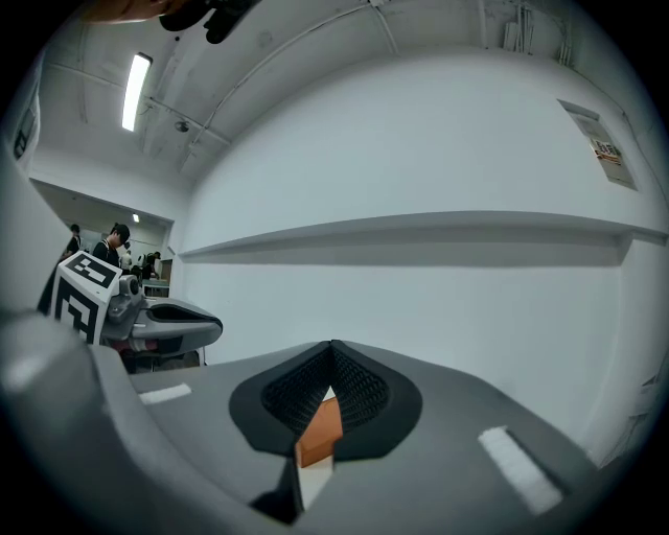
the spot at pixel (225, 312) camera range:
129.6 centimeters
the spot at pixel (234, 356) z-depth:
114.5 centimeters
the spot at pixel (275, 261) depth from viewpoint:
103.1 centimeters
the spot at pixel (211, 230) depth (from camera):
135.9 centimeters
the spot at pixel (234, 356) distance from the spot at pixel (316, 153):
167.8 centimeters
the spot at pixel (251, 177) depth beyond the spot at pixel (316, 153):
33.2 centimeters
